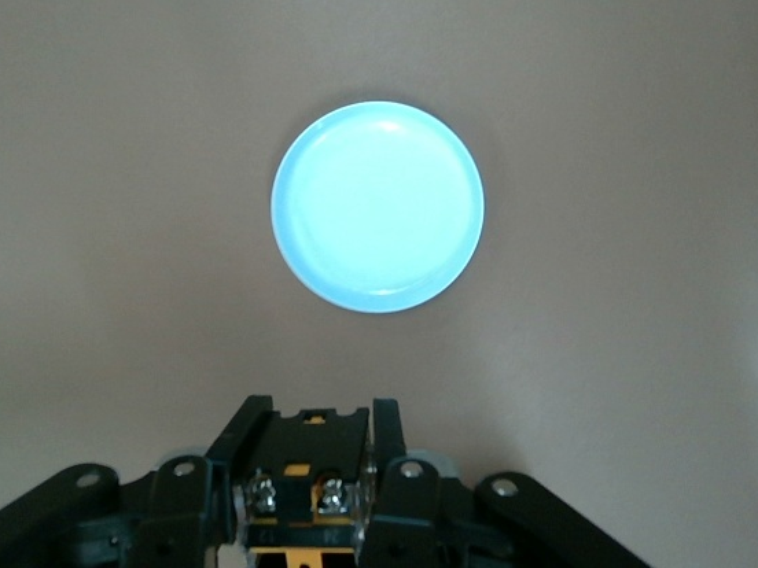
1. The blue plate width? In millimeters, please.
That'd be about 187 millimeters.
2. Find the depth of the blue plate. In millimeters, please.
I'd say 482 millimeters.
